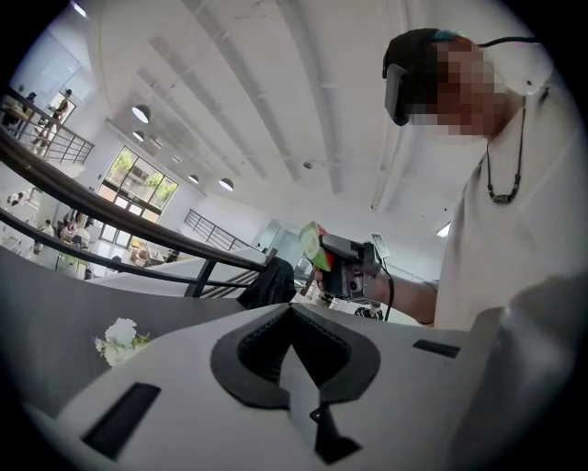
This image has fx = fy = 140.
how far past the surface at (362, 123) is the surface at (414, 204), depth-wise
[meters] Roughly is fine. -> 0.8 m
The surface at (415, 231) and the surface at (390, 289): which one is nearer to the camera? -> the surface at (390, 289)
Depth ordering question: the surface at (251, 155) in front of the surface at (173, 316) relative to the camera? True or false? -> false
